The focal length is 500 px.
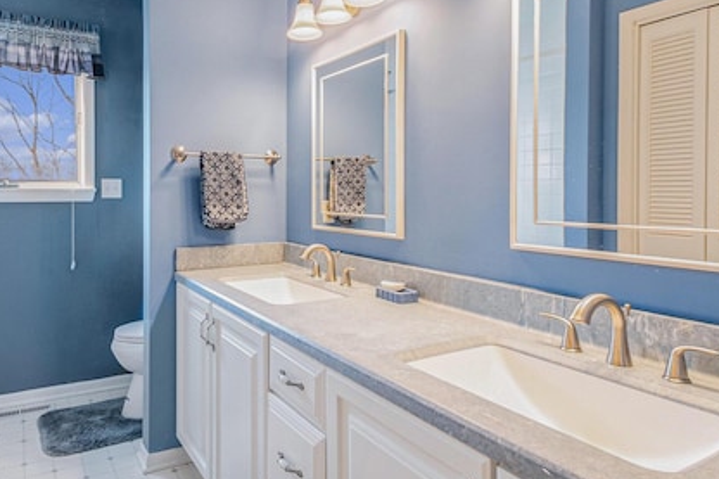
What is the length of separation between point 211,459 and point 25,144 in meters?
2.03

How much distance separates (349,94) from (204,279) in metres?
0.95

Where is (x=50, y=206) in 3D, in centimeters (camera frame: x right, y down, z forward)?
(-175, -19, 267)

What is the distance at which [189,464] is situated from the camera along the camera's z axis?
224cm

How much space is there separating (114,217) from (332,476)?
230 centimetres

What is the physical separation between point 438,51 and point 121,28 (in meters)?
2.13

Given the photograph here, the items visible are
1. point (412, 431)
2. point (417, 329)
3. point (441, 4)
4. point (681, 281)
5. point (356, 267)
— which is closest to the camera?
point (412, 431)

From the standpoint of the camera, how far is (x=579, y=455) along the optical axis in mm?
733

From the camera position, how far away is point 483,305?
1.49 meters

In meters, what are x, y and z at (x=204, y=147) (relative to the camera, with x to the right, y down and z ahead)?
(-0.71, -0.42, 2.23)

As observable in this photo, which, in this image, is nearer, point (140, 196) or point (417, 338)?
point (417, 338)

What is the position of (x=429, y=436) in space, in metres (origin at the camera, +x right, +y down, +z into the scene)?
(0.11, 0.34, 0.90)

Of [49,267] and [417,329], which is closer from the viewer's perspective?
[417,329]

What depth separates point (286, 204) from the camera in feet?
8.17

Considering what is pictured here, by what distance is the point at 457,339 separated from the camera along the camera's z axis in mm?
1266

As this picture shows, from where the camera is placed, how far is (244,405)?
1562 millimetres

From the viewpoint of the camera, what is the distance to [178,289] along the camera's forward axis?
2131 millimetres

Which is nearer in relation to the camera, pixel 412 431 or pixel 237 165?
pixel 412 431

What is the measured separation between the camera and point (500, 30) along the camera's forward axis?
1.45 m

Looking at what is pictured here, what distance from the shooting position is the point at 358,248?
2035 millimetres

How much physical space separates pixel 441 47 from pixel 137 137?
2031 millimetres

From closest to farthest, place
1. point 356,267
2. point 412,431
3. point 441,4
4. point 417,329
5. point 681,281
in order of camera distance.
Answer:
point 412,431 < point 681,281 < point 417,329 < point 441,4 < point 356,267

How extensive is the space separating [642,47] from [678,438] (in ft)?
2.60
